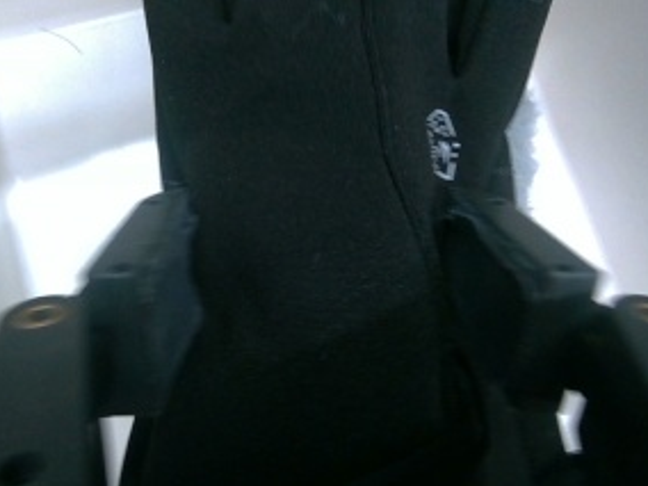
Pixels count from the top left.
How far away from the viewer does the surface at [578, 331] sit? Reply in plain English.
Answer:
Roughly 7.9 centimeters.
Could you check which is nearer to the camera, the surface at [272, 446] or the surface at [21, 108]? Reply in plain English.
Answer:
That's the surface at [272, 446].
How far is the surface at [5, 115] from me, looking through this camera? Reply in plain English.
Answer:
About 18.0 centimeters from the camera.
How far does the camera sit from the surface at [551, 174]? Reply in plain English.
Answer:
Maybe 20.7 centimeters.
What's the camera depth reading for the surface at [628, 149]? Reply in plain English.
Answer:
The surface at [628, 149] sits about 21.2 centimeters away.
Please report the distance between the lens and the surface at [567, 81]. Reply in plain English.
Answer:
Roughly 21.3 centimeters from the viewpoint.
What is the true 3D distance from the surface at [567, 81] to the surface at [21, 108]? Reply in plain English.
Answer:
approx 22.1 centimeters
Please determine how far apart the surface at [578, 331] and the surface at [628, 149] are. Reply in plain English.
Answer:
About 16.7 centimeters apart.
